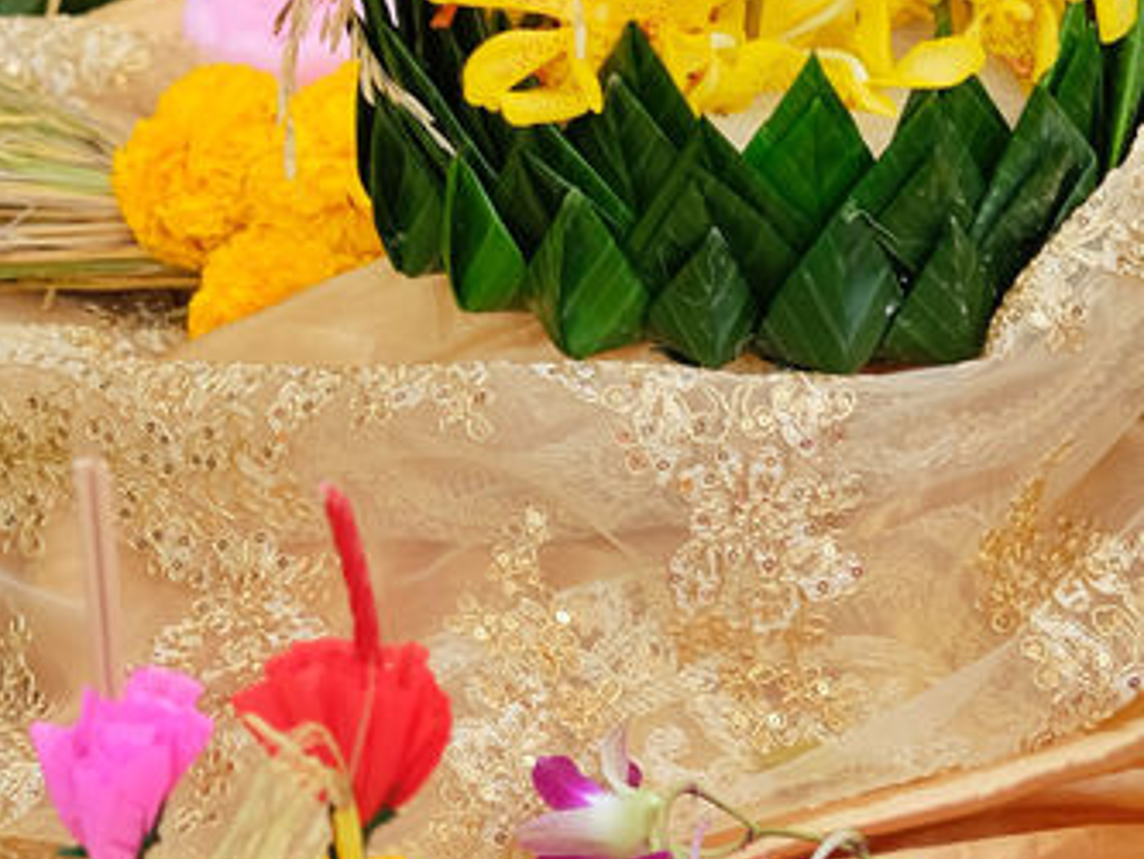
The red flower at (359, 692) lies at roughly 1.18 meters from the camera.
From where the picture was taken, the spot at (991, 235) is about 1.45 meters away.
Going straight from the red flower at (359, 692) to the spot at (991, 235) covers 0.34 meters.
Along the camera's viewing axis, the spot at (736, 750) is 1.43 meters out.
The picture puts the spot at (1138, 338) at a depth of 1.43 meters.
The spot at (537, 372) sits 1.44 meters from the camera.
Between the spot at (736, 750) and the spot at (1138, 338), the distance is 0.16 meters.
